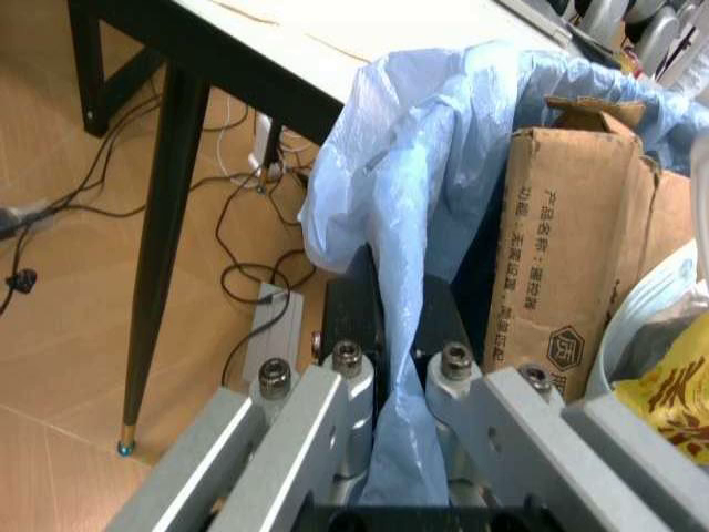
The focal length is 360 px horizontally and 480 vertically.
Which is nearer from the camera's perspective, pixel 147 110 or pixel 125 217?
pixel 125 217

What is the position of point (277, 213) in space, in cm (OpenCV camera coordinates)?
(-25.2, -14.3, 125.5)

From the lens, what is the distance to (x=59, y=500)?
2.227 ft

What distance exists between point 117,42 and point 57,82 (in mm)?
281

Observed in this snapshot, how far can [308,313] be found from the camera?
108.9cm

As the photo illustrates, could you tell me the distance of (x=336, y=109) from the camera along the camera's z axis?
27.2 cm

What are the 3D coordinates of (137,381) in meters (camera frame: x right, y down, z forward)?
(-0.374, 0.151, 0.629)

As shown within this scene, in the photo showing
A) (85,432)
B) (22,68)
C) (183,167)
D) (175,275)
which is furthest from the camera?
(22,68)

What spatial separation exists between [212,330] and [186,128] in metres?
0.642

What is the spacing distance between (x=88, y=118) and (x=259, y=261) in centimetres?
62.0

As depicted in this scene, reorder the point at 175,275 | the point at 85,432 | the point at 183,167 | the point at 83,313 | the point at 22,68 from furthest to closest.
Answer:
the point at 22,68, the point at 175,275, the point at 83,313, the point at 85,432, the point at 183,167

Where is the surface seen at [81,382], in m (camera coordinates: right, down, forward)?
(-0.594, 0.191, 0.789)

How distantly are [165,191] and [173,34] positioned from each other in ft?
0.631

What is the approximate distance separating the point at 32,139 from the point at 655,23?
1.803 meters

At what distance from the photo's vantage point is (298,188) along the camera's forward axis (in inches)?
53.59

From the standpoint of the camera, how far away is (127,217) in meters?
1.035

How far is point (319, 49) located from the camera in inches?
11.62

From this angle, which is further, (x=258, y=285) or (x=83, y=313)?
(x=258, y=285)

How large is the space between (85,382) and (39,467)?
0.140 meters

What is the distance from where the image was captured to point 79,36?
3.189ft

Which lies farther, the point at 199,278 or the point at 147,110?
the point at 147,110

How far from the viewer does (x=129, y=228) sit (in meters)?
1.020

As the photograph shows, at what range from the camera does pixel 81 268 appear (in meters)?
0.914
